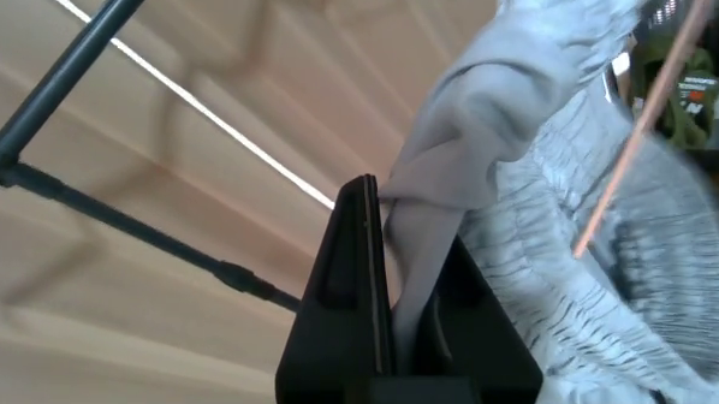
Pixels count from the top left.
Prompt: Depth estimate for point [116, 69], please.
Response: Close to 538 millimetres.

Prompt: How far into the scene is point [235, 229], counting from the camera?
Response: Point [235, 229] sits about 773 millimetres away.

Prompt: Can you tell how far point [211, 236] is from the camera?
Response: Estimated at 734 millimetres.

Prompt: Along the viewing direction, how far away is point [16, 87]?
Response: Point [16, 87] sits about 502 millimetres away.

